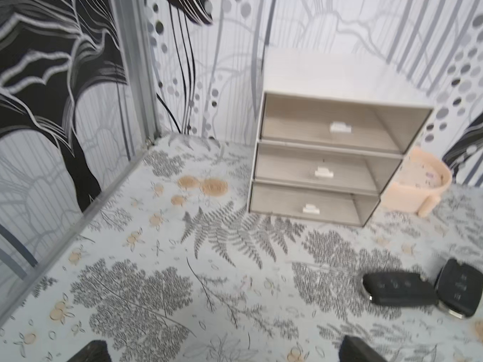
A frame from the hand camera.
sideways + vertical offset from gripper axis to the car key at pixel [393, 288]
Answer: Move 6.8 in right and 3.4 in down.
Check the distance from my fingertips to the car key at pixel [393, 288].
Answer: The gap is 9.0 in.
